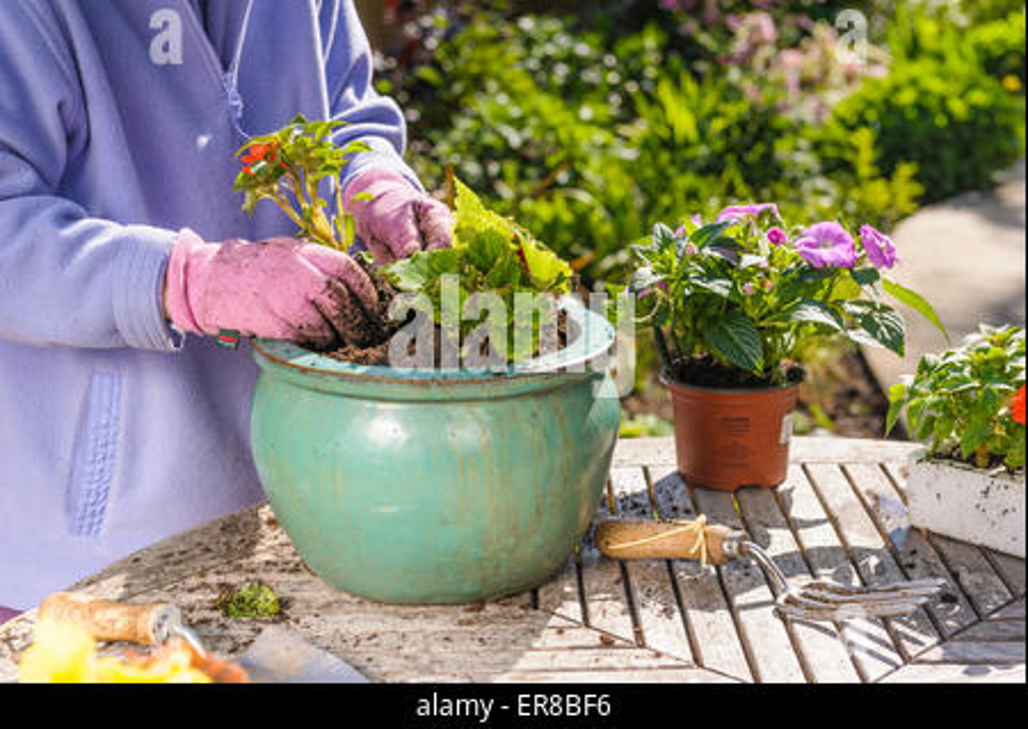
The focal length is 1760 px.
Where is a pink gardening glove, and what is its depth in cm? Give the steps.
Position in the image: (270, 291)
Edges: (167, 277), (378, 305)
Size in the image = √((378 − 167)² + (305 − 277)²) = 213 px
Real size ≈ 17.7 cm
Distance from the camera = focal length × real size ÷ size in the image = 1760 × 17.7 ÷ 213 = 146.3 cm
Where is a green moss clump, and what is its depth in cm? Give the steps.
Position in the image: (250, 602)
Edges: (215, 602), (277, 602)
Size in the image = 277 − 215 = 62 px
Real size ≈ 5.3 cm
Distance from the camera = focal length × real size ÷ size in the image = 1760 × 5.3 ÷ 62 = 150.5 cm
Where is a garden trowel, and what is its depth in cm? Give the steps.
Position in the image: (170, 625)
Edges: (42, 604), (368, 682)
Size in the image = √((368 − 42)² + (682 − 604)²) = 335 px
Real size ≈ 27.3 cm
Distance from the camera = focal length × real size ÷ size in the image = 1760 × 27.3 ÷ 335 = 143.4 cm
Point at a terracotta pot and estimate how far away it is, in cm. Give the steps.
Position in the image: (732, 435)
Edges: (675, 428), (789, 439)
Size in the image = √((789 − 675)² + (439 − 428)²) = 115 px
Real size ≈ 11.6 cm
Distance from the camera = focal length × real size ÷ size in the image = 1760 × 11.6 ÷ 115 = 177.5 cm
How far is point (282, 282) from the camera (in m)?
1.45
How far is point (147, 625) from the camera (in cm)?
142.8
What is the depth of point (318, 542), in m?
1.49
